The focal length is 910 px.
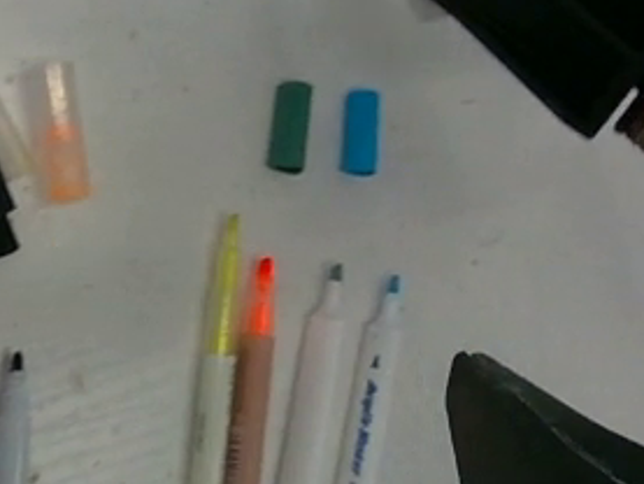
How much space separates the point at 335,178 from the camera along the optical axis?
12.86 inches

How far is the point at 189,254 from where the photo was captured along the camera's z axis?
284 mm

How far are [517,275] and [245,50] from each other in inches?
6.36

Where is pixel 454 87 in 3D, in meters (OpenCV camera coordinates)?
(0.053, -0.063, 0.372)

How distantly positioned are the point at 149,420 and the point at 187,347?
0.082ft

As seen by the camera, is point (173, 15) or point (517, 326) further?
point (517, 326)

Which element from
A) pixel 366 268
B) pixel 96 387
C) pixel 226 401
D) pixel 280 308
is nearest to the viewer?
pixel 96 387

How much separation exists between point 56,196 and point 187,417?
0.080 metres

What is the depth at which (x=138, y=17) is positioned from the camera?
27.5cm

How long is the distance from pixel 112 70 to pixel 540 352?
0.228m

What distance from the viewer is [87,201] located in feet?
0.857

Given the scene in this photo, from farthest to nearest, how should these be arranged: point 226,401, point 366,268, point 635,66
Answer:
point 366,268 > point 226,401 > point 635,66

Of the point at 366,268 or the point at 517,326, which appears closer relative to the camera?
the point at 366,268

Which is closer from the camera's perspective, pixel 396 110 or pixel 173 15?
pixel 173 15

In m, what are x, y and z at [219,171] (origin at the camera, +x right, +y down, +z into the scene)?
(-0.034, -0.023, 0.293)

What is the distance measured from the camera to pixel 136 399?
26.8 cm

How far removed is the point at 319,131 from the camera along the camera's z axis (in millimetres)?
323

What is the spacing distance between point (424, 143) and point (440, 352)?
0.268 feet

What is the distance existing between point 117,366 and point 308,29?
137 millimetres

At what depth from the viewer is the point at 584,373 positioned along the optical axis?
0.422 m

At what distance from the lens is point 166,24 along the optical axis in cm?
28.2

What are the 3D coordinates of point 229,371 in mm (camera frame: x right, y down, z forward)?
(-29, 40, 282)

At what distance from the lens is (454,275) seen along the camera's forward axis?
366 mm
